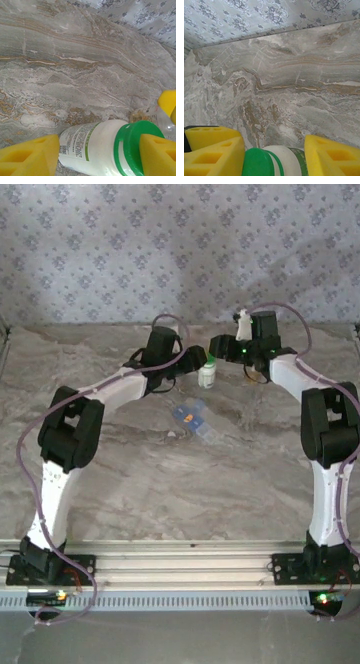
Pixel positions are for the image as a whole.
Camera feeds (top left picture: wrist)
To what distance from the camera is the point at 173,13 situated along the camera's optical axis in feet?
1.131

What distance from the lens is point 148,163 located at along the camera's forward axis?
0.075m

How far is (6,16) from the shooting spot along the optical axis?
18.2 cm

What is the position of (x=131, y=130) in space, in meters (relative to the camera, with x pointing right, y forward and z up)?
(0.030, 0.096, -0.029)

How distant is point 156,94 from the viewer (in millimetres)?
336

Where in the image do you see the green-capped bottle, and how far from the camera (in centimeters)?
(102, 154), 10.7 centimeters

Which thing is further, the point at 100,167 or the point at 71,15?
the point at 71,15

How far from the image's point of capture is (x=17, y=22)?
0.188 m

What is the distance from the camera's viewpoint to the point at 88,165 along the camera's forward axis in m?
0.121

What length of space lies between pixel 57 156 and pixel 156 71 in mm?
354

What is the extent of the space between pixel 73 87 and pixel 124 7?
0.732ft

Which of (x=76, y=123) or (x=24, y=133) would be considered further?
(x=76, y=123)

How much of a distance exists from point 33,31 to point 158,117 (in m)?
0.217

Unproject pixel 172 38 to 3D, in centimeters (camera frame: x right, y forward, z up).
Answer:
(28.4, 46.5, 16.8)

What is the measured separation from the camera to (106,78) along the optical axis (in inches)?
9.91

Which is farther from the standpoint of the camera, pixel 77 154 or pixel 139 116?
pixel 139 116

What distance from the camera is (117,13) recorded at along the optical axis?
319 mm

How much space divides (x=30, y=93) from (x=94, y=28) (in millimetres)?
175
